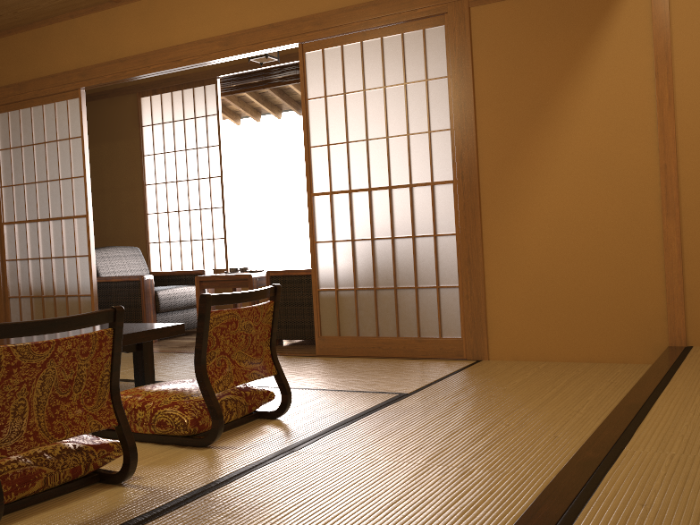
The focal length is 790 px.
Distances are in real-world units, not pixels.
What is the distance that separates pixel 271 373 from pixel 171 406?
0.43m

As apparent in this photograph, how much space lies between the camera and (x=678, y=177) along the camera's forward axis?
3.90m

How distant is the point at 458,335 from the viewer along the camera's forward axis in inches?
272

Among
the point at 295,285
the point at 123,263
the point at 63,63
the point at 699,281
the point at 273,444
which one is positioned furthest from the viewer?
the point at 123,263

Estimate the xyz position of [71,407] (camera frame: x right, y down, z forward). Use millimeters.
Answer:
(-794, 413, 2240)

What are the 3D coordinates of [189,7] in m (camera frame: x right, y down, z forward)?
(-1.07, -1.70, 5.25)

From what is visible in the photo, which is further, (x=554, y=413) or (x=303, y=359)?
(x=303, y=359)

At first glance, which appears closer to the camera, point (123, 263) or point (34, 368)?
point (34, 368)

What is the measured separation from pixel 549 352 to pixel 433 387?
875 mm

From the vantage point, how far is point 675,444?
221 cm

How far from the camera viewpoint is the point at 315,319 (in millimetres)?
4931

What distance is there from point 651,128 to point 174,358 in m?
3.18

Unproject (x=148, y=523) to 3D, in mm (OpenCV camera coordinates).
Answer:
(-521, 675, 2044)

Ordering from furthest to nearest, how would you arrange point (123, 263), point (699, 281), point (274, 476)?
point (123, 263) → point (699, 281) → point (274, 476)

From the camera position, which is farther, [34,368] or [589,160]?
[589,160]

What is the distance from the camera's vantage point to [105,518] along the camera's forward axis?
210 centimetres

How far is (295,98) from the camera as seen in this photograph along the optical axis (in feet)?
28.4

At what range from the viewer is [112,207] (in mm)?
7953

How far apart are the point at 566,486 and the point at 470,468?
1.73 ft

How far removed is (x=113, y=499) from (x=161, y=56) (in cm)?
379

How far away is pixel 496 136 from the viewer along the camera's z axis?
170 inches

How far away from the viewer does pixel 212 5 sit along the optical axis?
516 cm

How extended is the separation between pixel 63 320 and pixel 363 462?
1.01m
